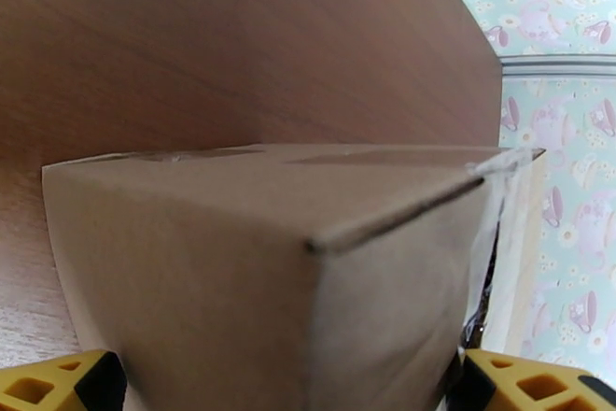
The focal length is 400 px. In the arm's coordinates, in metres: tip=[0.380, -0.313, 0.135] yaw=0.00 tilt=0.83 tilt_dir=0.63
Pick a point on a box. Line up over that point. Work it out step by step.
Box: at (261, 287)
Spot straight below the gripper: (297, 372)
Offset right in the image ≈ -0.030 m
Offset up in the image ≈ 0.035 m
Image right, in the arm's axes = (cos(yaw), sin(yaw)) = (cos(0.00), sin(0.00)) = (1.000, 0.000)
Image up, in the arm's axes = (-sin(yaw), cos(yaw)) = (0.000, 1.000)
Move = offset right * image right + offset up * image up = -0.030 * (1.000, 0.000) + 0.035 * (0.000, 1.000) = (-0.030, 0.035) m
Target = tip + move = (0.380, -0.313) + (-0.030, 0.035) = (0.350, -0.278) m
Length of the move = sqrt((-0.030)^2 + 0.035^2) = 0.046 m
Already lined up (within 0.02 m)? 0.046 >= 0.02, so no
